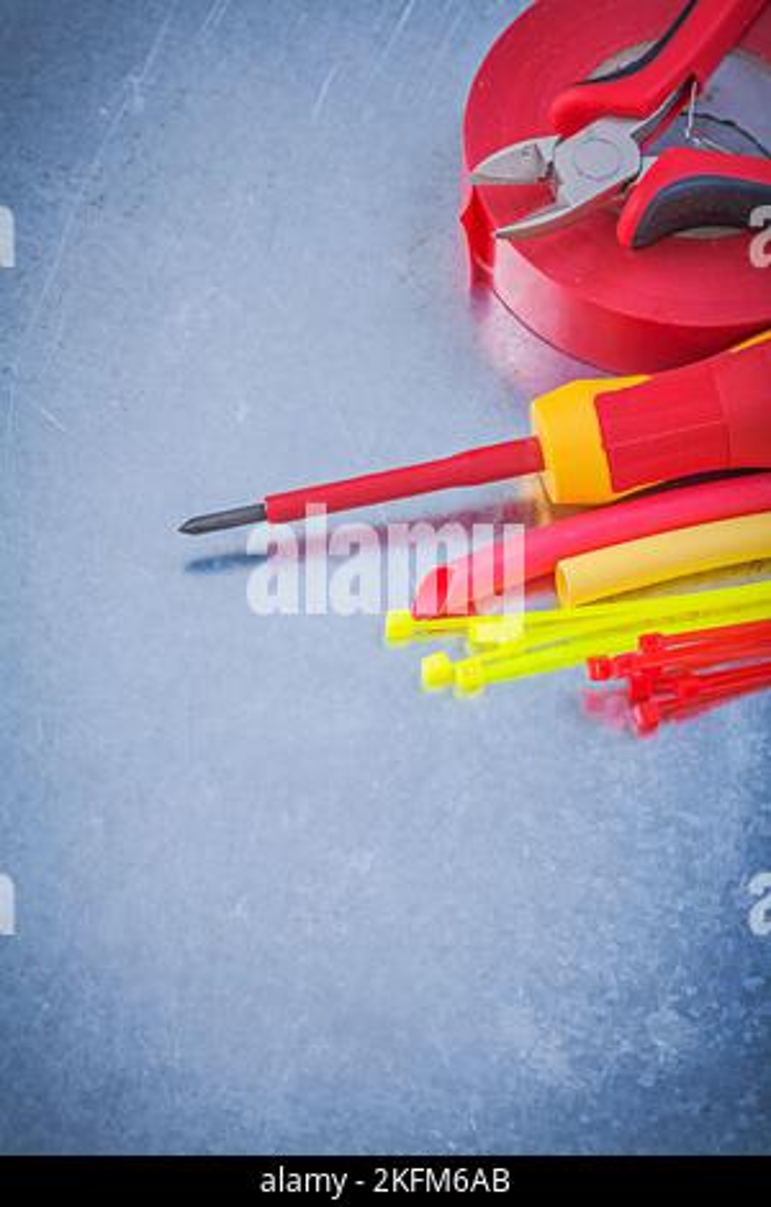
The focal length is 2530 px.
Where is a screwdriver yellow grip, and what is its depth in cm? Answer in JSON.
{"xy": [576, 442], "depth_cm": 55.7}
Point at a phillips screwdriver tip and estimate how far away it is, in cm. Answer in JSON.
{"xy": [224, 520], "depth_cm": 56.5}
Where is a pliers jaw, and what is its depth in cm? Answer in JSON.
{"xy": [569, 173], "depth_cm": 56.8}
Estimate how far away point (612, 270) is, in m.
0.568
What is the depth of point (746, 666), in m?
0.557
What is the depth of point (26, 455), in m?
0.587
